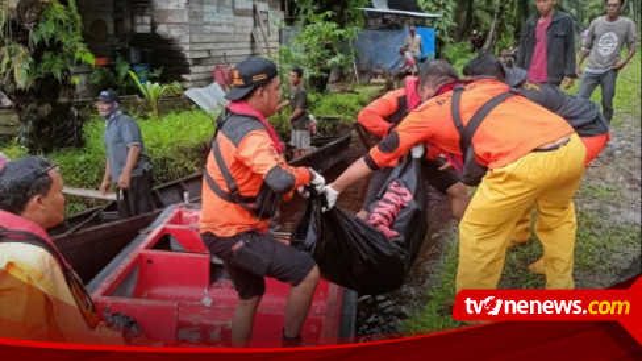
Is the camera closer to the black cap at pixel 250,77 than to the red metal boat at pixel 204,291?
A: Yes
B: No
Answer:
A
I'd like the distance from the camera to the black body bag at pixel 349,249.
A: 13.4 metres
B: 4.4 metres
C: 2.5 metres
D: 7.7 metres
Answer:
B
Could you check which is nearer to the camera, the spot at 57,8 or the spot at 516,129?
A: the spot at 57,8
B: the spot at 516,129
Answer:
A
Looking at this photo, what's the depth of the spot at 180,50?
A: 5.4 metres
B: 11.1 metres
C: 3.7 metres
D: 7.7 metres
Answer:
C
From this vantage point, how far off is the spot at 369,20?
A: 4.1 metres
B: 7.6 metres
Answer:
A
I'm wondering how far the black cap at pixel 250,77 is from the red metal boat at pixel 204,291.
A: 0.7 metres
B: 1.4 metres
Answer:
B
